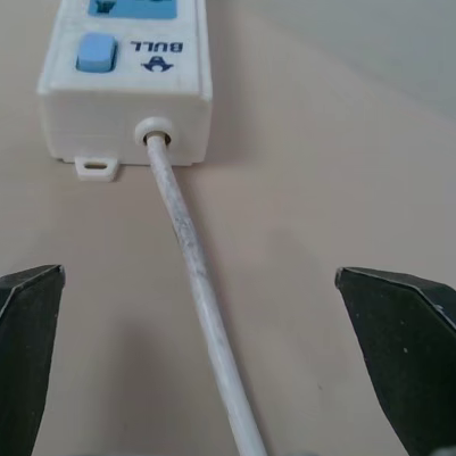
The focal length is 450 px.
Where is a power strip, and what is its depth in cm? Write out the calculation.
Pixel: (124, 76)
Edges: (42, 72), (209, 72)
Size in the image = 209 - 42 = 167 px
Physical size ≈ 5.9 cm
Distance = focal length * physical size / size in the image = 450 * 5.9 / 167 = 15.9 cm
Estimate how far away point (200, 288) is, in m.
0.14
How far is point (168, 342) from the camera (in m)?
0.14
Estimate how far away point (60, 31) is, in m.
0.17
